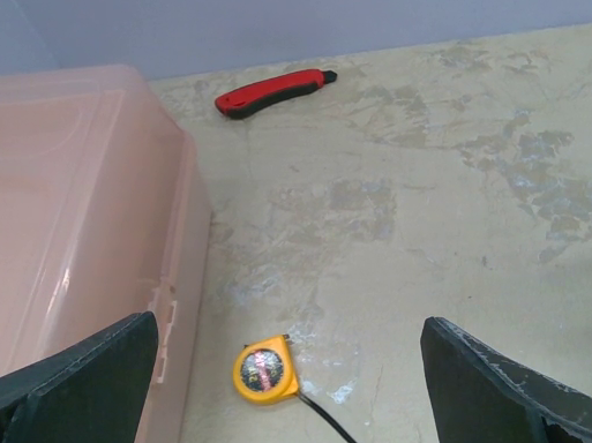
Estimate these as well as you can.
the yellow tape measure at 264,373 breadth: 5.6 cm
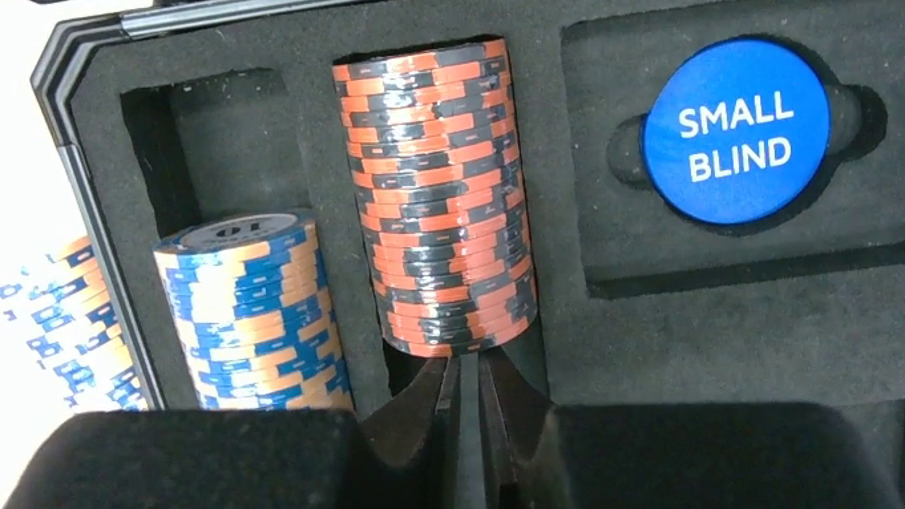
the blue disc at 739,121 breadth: 4.9 cm
